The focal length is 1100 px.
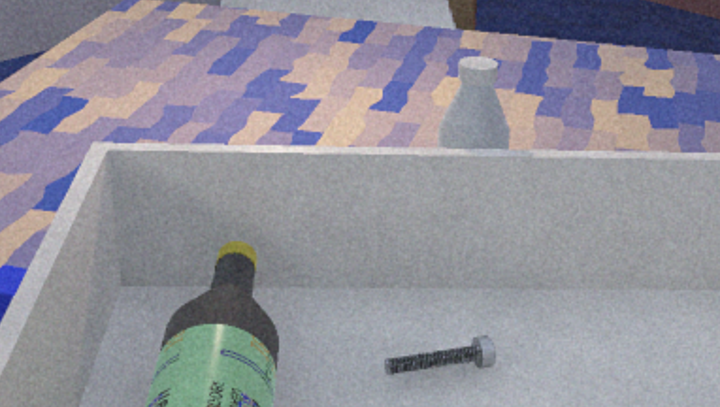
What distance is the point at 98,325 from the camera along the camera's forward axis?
2.631 feet

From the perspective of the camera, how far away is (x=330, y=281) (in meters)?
0.882

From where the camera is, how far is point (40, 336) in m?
0.650

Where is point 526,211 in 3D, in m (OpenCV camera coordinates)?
(0.130, 0.007, 0.855)

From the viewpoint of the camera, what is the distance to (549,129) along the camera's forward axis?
119.5cm

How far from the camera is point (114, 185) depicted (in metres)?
0.843

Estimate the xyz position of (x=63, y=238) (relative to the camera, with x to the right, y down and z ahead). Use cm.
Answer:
(-18.6, 2.2, 70.7)

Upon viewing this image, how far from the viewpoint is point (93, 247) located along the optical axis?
78.4cm

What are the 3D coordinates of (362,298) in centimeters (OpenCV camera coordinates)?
(0.2, 7.5, 86.9)

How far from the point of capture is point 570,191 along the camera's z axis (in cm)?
84.7

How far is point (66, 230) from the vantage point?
2.349 feet

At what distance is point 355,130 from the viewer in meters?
1.179
